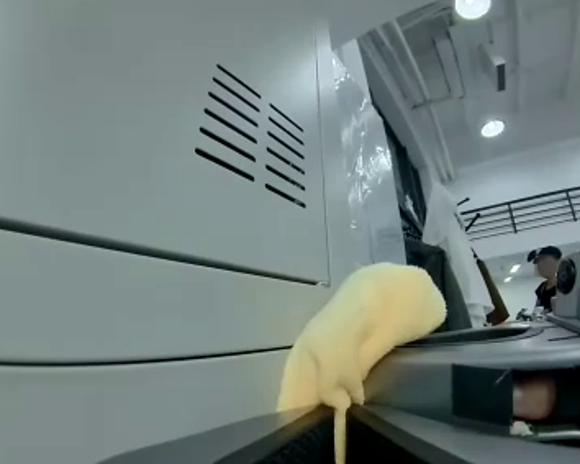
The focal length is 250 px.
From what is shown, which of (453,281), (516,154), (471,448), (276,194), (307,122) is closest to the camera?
(471,448)

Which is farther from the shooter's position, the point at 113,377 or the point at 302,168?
the point at 302,168

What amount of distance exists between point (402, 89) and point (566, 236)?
14.921ft

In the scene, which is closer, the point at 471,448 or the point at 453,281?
the point at 471,448

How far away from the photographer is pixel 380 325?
96mm

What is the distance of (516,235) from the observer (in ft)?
13.536

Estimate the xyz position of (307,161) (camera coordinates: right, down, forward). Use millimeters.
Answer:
(10, -45, 160)

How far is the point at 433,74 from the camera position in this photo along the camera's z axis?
3533mm

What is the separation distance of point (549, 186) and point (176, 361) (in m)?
6.820

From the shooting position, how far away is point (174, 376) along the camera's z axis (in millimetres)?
66

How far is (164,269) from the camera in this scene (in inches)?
3.02

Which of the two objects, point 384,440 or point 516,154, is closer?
point 384,440

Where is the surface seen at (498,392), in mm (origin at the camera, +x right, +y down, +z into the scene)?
(65, 49, 50)

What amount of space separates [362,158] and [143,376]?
496 mm

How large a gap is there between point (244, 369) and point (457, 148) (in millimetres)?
6438

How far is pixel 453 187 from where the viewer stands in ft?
17.666

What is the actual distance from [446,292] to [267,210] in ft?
2.732

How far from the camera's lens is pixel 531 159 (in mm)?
4128

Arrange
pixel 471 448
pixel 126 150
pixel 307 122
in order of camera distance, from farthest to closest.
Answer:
pixel 307 122
pixel 126 150
pixel 471 448

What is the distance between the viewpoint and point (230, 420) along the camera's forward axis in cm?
7.2

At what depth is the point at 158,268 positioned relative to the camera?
0.247 ft

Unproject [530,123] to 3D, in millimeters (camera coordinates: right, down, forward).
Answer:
(4717, -2555, 3640)

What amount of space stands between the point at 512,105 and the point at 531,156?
1605mm
